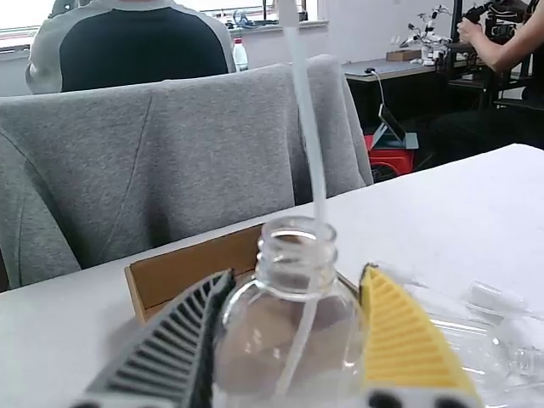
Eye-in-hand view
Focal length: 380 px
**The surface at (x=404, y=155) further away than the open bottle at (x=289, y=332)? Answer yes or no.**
yes

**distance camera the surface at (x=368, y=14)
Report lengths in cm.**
about 247cm

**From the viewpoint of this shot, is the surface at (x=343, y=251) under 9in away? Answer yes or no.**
no

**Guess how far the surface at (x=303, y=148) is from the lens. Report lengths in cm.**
about 60cm

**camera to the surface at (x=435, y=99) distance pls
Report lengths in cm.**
about 217cm

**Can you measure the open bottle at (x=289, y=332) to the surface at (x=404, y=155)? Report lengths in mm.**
about 1720mm

